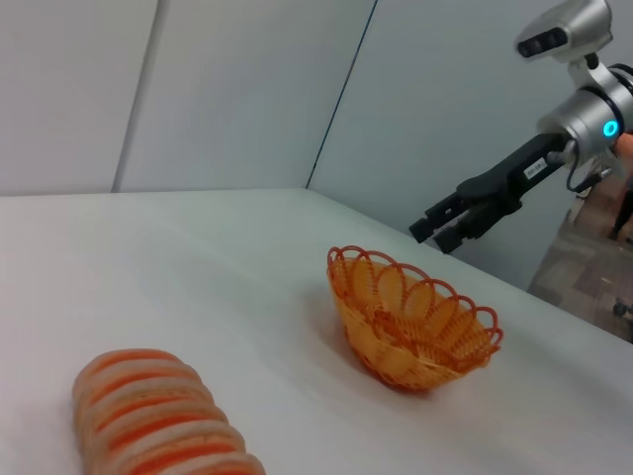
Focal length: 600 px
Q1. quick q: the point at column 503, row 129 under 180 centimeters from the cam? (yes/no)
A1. yes

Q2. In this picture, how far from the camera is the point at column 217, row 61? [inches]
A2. 25.6 inches

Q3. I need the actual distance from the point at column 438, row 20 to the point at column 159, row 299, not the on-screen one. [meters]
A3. 0.615 meters

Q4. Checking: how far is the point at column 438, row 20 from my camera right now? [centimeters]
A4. 84.3 centimeters

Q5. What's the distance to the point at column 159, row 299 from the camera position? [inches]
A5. 16.6 inches

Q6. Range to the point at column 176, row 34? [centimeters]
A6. 58.6 centimeters

